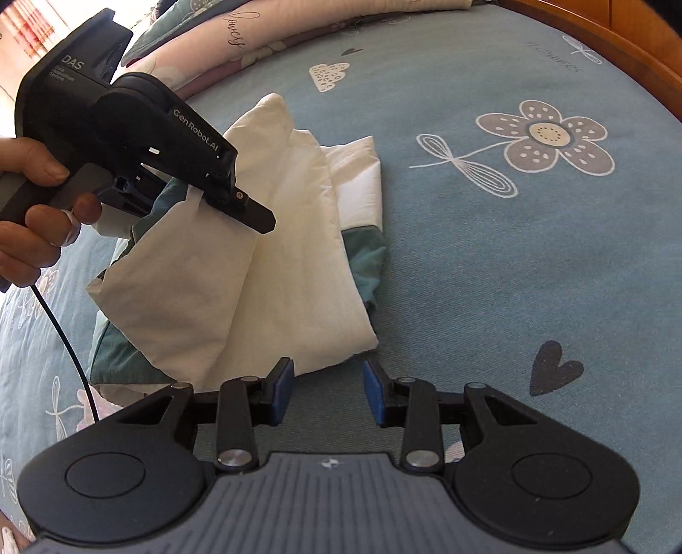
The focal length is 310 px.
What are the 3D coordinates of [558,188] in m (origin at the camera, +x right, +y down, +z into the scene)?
(0.207, -0.095, 0.219)

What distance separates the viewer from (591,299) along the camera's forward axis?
0.170m

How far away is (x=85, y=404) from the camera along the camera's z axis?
28.4cm

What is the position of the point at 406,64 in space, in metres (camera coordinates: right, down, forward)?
(0.124, -0.364, 0.398)

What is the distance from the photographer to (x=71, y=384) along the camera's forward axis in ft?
1.023

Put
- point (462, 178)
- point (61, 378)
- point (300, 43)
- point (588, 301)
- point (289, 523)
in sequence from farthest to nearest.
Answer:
point (300, 43), point (61, 378), point (462, 178), point (588, 301), point (289, 523)

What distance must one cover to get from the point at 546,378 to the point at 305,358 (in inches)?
6.21

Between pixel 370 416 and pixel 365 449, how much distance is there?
0.073 ft

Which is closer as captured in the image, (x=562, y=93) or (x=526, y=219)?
(x=526, y=219)

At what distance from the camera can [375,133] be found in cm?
32.7

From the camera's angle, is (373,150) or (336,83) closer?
(373,150)

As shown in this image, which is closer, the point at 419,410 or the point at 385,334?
the point at 419,410

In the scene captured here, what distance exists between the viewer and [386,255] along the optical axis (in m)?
0.245

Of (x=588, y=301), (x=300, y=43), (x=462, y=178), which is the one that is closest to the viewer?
(x=588, y=301)

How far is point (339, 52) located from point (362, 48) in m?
0.049

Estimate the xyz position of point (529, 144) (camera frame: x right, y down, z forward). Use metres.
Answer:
(0.206, -0.154, 0.253)

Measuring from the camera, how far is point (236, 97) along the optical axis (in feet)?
1.776

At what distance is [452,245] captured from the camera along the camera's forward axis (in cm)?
23.0

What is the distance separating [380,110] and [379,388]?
36.2 centimetres

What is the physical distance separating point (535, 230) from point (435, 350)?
5.08 inches

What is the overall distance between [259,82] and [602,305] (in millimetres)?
676

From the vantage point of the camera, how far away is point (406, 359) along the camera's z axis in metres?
0.202

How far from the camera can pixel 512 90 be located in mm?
301
